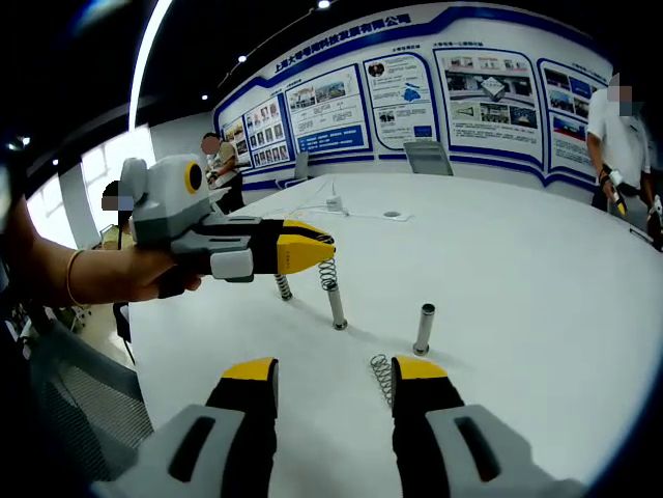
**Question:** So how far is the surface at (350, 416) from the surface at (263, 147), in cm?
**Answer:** It's about 374.1 centimetres.

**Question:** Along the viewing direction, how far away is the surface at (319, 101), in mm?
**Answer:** 2159 millimetres or so.

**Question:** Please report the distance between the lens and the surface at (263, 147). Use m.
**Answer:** Somewhere near 3.127 metres.

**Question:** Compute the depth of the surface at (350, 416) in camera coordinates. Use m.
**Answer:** 0.143 metres from the camera.

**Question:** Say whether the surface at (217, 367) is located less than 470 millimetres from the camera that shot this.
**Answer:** Yep.

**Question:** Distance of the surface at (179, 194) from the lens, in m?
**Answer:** The surface at (179, 194) sits about 0.129 metres away.

